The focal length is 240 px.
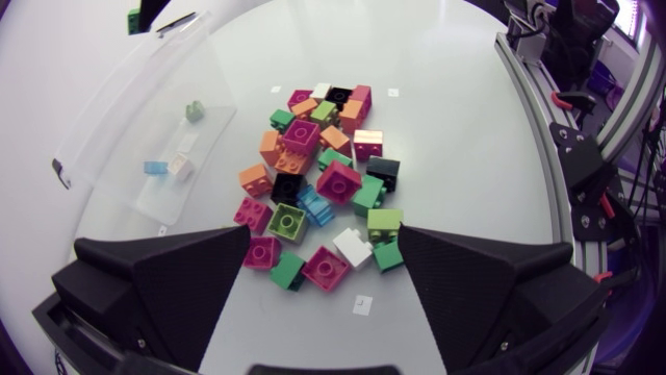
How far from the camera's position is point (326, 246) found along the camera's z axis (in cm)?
22.8

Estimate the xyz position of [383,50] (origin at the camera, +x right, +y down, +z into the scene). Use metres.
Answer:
(0.114, -0.225, 0.395)

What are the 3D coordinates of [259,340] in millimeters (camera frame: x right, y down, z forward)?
(-63, 169, 185)

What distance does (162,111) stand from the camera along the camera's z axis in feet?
0.74

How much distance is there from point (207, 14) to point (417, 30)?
1.381 feet

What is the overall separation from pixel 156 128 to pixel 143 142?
0.03 metres

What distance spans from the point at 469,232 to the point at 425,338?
0.372 feet

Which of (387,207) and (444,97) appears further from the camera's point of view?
(444,97)

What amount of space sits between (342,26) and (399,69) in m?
0.23

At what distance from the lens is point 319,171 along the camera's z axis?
0.28 m

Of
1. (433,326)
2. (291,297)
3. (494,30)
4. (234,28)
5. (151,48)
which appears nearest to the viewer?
(433,326)

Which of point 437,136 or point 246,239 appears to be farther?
point 437,136

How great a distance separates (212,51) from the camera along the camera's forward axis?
282 mm

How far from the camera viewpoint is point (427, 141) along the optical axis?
0.27 m

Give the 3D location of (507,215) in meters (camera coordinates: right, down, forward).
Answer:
(0.203, 0.050, 0.199)

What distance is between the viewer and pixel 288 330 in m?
0.19

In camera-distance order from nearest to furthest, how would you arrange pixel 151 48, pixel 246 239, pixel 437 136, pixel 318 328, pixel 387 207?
pixel 246 239
pixel 318 328
pixel 387 207
pixel 437 136
pixel 151 48

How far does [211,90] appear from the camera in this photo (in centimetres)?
30.6

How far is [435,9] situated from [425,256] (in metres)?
0.68

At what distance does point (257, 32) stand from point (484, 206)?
669 millimetres

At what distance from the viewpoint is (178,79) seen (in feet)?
0.78

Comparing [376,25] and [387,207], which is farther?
[376,25]

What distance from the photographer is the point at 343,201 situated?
9.06 inches
